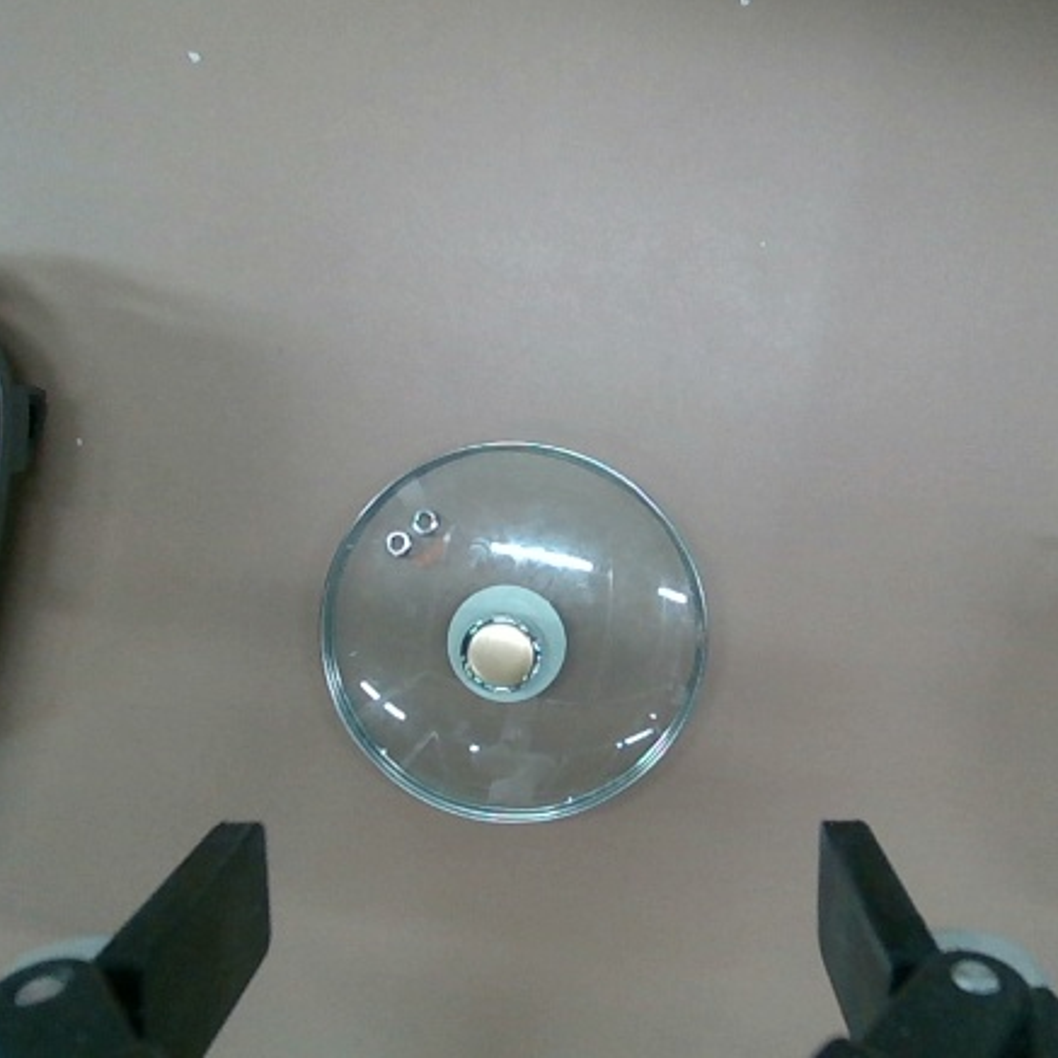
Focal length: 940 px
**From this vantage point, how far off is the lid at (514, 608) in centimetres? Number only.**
55.9

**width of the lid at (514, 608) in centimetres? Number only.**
24.0

